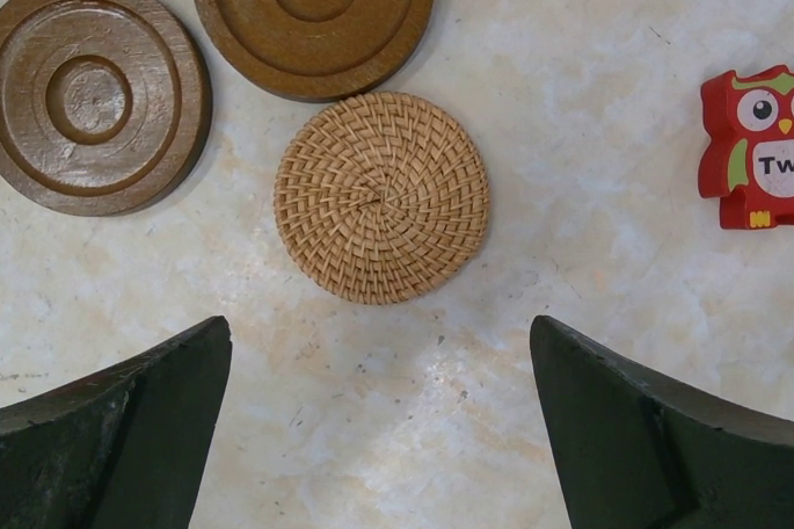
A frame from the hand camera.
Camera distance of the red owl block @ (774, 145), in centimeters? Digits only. 21.5
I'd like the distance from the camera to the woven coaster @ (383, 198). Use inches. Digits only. 9.2
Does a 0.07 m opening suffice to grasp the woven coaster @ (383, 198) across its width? No
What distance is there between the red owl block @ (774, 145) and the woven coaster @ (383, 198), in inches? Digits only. 6.8
